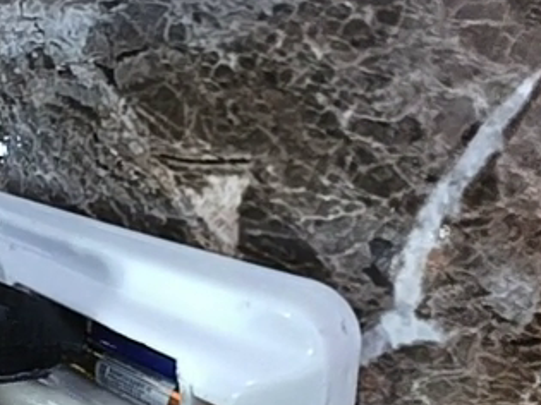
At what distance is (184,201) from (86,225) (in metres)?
0.024

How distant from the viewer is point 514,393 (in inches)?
3.50

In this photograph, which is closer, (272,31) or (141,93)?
(272,31)

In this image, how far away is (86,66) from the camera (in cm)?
12.2

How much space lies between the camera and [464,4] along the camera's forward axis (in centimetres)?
7.7

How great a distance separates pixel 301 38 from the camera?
3.64 inches

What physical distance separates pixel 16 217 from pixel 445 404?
0.103 m

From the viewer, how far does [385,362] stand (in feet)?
0.333

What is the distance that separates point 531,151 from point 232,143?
52mm

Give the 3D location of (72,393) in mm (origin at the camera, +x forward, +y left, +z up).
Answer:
(104, 37, -37)

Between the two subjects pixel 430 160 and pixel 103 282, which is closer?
pixel 430 160

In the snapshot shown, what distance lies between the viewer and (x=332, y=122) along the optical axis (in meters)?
0.094

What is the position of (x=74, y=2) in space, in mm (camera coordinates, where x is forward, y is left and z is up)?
(118, 42, 44)

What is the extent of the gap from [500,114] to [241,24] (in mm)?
46

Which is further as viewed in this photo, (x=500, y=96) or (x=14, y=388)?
(x=14, y=388)

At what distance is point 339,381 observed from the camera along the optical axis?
0.093m

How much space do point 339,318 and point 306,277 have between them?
12 millimetres

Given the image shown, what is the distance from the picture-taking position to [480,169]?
8.3cm

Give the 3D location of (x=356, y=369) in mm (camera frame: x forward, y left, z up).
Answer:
(98, -15, -29)

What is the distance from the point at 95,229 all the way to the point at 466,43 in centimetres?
8.3

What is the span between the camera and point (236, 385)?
0.096m
